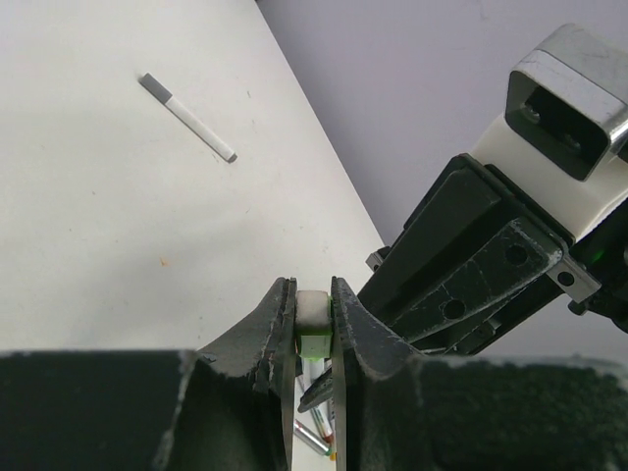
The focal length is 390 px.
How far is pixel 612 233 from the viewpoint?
215 millimetres

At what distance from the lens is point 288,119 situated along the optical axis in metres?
0.587

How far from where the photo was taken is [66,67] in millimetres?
325

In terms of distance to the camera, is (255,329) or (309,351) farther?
(309,351)

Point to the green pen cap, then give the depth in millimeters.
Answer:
(315, 343), 117 millimeters

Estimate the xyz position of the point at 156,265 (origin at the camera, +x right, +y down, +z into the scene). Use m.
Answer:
(-0.131, 0.022, 0.318)

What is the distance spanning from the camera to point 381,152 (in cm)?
67.3

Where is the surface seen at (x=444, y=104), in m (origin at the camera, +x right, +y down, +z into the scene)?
(0.205, -0.214, 0.606)

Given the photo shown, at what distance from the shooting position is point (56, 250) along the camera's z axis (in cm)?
26.3

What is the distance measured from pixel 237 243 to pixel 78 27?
0.248 meters

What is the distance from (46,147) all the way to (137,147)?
0.253 ft

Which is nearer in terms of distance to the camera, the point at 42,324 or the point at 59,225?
the point at 42,324

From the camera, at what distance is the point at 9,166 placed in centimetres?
26.1

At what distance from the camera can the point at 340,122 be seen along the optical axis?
684 mm

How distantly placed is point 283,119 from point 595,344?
1.969 feet

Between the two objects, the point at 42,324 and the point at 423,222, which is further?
the point at 42,324

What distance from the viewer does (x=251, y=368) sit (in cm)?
6.3

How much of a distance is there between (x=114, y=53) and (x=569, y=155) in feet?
1.311
